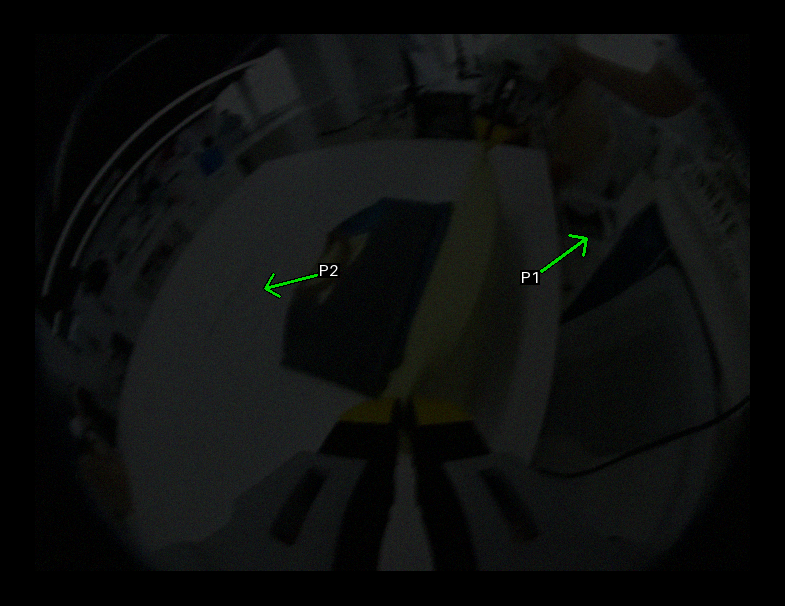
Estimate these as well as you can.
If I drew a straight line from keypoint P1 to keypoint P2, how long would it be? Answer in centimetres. 113.5 cm.
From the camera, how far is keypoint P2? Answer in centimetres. 38.8 cm.
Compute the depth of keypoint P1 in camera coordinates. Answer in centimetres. 76.9 cm.
